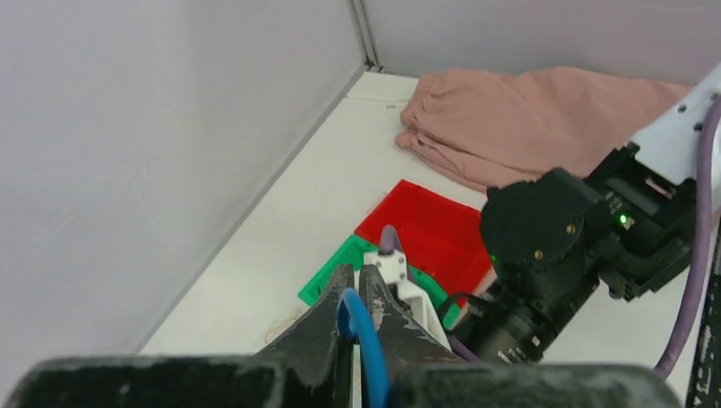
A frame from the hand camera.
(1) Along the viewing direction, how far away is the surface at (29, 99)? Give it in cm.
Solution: 53
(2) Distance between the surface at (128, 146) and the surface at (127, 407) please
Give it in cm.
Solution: 70
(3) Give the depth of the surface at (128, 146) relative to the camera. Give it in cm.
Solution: 65
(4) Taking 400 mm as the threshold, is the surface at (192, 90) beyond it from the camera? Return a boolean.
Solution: true
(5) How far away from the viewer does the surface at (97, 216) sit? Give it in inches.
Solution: 25
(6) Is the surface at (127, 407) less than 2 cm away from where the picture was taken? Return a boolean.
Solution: false
